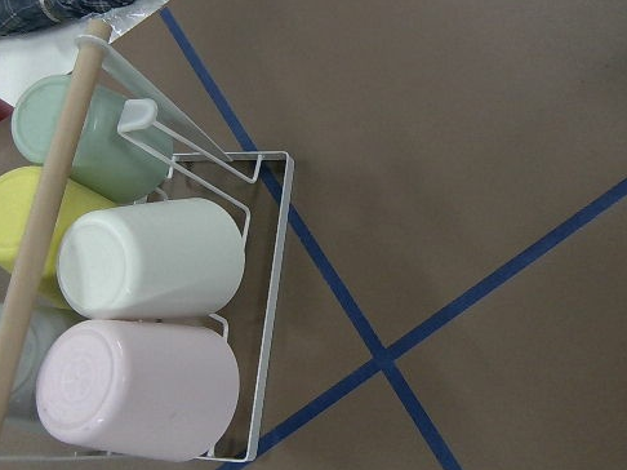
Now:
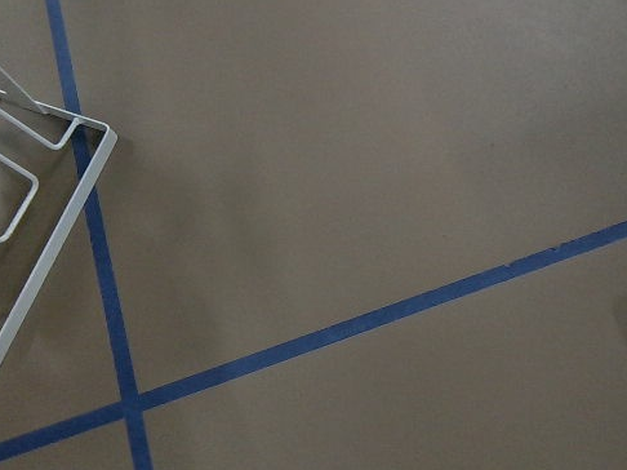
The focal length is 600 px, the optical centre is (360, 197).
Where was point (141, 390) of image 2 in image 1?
[386, 345]
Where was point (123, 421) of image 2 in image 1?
[381, 372]
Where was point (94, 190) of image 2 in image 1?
[291, 206]
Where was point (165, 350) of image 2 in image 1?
[394, 309]
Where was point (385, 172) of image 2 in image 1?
[522, 117]
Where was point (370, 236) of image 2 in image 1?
[529, 171]
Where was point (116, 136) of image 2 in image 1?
[293, 160]
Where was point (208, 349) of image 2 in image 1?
[428, 298]
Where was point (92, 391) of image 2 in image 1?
[348, 357]
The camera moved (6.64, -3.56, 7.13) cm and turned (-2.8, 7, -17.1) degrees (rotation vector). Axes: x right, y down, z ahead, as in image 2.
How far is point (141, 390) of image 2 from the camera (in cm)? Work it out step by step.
Match in image 1: (386, 345)
Lens distortion: small
Without the rotation = (386, 345) rotated by (2.8, -7, 17.1) degrees = (274, 306)
Disparity in x = 274 - 141 = 133 px
Pixels from centre = 274 - 360 = -86 px
Depth = (focal length · move right - pixels from centre · move ahead) / disparity = (600 · 6.64 - (-86) · 7.13) / 133 = (3984 - (-613.18)) / 133 = 4597.18 / 133 = 34.6 cm
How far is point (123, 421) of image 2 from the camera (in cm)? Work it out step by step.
Match in image 1: (381, 372)
Lens distortion: small
Without the rotation = (381, 372) rotated by (2.8, -7, 17.1) degrees = (261, 330)
Disparity in x = 261 - 123 = 138 px
Pixels from centre = 261 - 360 = -99 px
Depth = (focal length · move right - pixels from centre · move ahead) / disparity = (600 · 6.64 - (-99) · 7.13) / 138 = (3984 - (-705.87)) / 138 = 4689.87 / 138 = 34.0 cm
